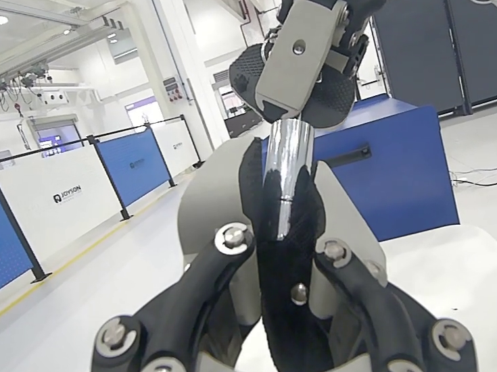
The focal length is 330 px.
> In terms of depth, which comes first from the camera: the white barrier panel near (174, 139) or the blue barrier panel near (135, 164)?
The blue barrier panel.
